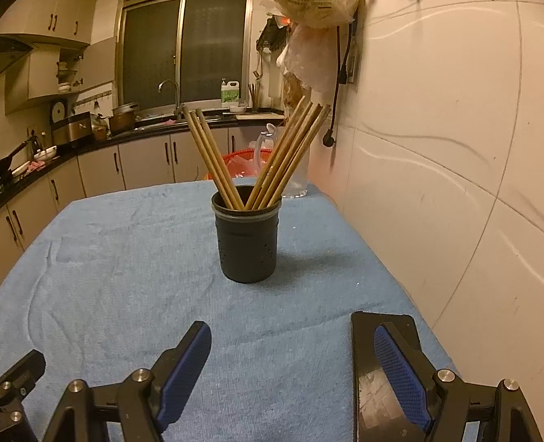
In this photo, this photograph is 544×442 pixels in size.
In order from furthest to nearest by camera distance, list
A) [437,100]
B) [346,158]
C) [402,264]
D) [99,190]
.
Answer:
[99,190] > [346,158] > [402,264] > [437,100]

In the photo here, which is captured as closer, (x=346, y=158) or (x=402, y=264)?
(x=402, y=264)

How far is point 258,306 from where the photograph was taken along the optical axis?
0.27 m

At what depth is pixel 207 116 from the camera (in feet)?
5.75

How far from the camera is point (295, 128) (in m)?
0.28

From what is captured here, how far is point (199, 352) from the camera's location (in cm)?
9.5

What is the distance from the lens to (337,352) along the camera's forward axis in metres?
0.21

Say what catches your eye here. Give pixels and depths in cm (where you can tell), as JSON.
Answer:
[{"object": "dark round utensil holder", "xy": [249, 246], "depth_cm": 28.1}, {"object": "clear jug", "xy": [296, 172]}, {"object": "black phone", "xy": [384, 388]}, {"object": "white wall", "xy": [469, 172], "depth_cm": 27.0}]

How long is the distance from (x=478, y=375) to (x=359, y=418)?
9.51 inches

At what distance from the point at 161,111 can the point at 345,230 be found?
2.06m

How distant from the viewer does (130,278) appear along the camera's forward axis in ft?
1.00

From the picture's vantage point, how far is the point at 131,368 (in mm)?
185

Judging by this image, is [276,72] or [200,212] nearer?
[200,212]

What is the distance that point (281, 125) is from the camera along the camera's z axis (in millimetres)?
1441

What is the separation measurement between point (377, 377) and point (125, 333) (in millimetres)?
265

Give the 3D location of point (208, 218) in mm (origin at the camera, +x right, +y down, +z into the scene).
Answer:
(-117, -7, 456)

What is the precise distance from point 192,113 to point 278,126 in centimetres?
123.8

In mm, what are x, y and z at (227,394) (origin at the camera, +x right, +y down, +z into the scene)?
(-41, 145, 173)
